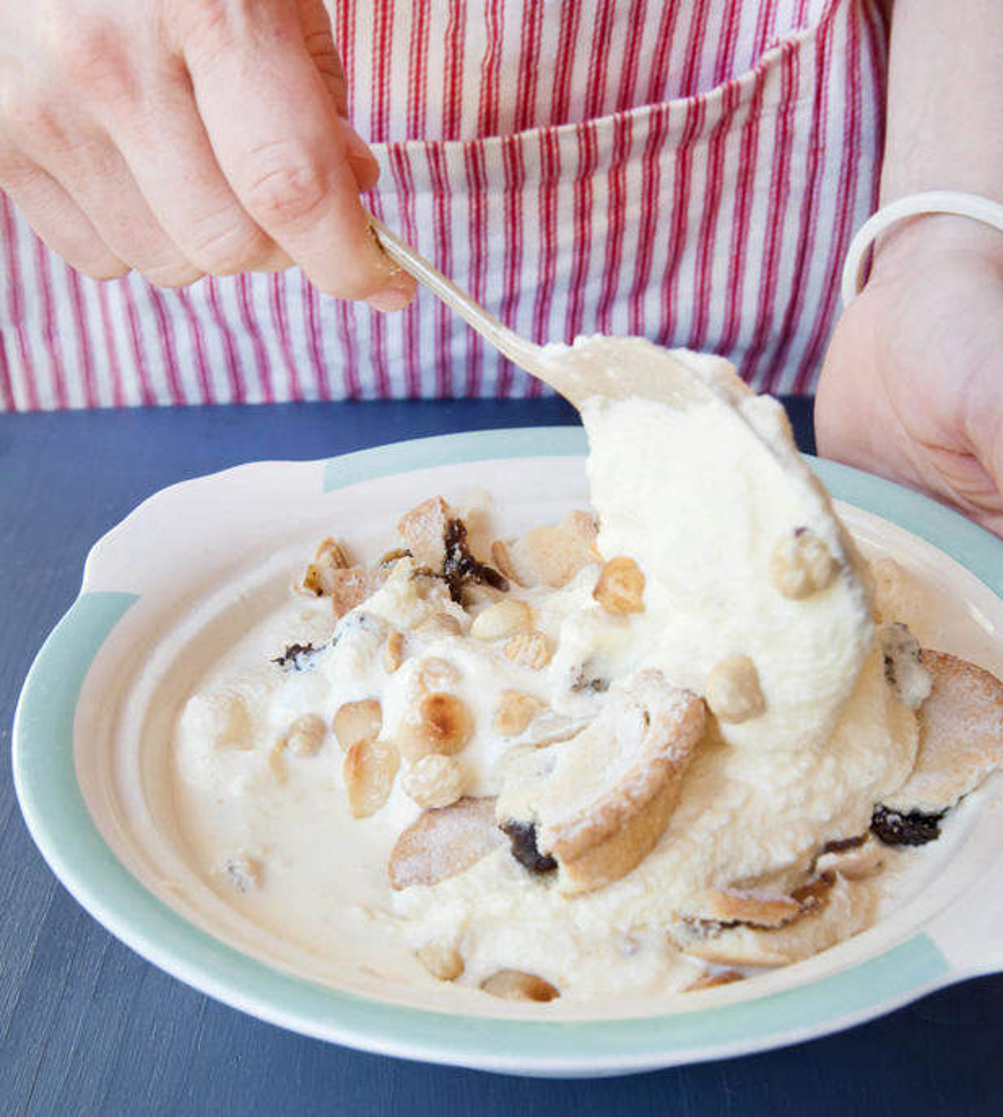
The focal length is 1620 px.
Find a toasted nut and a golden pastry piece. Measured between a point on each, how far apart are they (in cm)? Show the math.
Toasted nut: pixel (434, 725), depth: about 39.3 cm
Golden pastry piece: pixel (603, 786), depth: about 35.3 cm
Gap in the image plane: about 4.0 cm
Depth gap = 39.3 - 35.3 = 4.0 cm
Total distance = sqrt(gap in the image plane^2 + depth gap^2) = sqrt(4.0^2 + 4.0^2) = 5.7 cm
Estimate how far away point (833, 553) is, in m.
0.340
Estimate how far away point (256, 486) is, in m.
0.498
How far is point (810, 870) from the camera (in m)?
0.370
